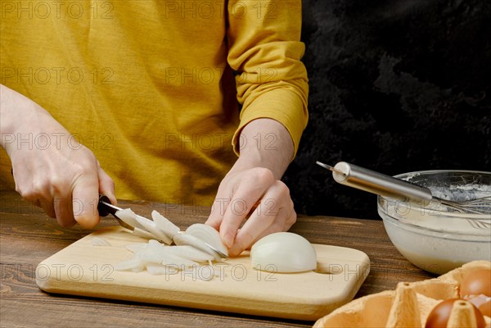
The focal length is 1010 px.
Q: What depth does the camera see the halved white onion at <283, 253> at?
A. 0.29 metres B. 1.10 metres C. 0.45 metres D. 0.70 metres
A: B
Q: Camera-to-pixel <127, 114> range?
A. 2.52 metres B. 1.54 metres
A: B
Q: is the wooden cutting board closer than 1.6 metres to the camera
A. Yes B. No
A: A
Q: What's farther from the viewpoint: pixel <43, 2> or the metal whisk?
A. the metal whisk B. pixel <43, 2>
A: B
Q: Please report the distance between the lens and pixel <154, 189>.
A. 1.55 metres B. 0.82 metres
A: A
